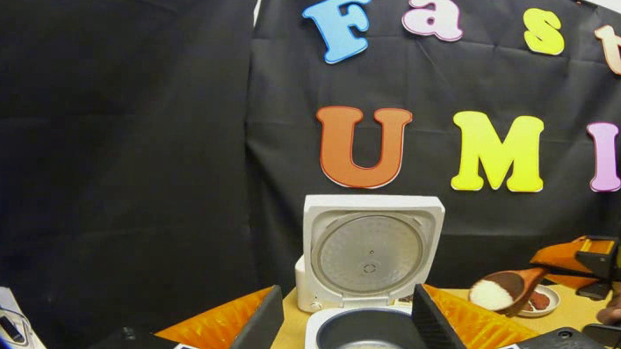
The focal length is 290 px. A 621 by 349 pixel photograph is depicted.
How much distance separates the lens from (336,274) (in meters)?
0.450

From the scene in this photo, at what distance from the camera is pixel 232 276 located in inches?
35.10

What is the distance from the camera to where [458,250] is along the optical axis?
31.30 inches

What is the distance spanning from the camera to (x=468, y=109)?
2.589ft

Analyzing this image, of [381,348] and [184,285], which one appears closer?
[381,348]

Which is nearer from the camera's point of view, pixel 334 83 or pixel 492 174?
pixel 492 174

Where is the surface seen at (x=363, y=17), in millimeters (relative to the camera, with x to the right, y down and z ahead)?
(166, -648, 856)

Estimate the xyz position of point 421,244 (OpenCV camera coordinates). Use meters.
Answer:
(0.181, 0.136, 0.430)

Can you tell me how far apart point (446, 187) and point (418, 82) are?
40.9 cm

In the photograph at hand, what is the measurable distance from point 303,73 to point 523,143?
0.815 meters

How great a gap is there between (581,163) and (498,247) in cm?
46.0

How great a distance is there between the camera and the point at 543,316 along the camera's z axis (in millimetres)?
442

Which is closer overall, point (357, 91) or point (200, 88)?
point (200, 88)

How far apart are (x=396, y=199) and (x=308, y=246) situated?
0.162 m

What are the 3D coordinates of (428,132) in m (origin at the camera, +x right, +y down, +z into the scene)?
(0.374, -0.155, 0.833)

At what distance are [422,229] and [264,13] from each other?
1040mm

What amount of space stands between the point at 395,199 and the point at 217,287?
0.729 metres

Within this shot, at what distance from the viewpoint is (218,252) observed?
33.67 inches

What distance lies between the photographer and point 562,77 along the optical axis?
2.080 feet

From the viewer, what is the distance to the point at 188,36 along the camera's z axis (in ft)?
2.329

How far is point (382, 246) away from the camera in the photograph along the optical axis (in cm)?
43.2
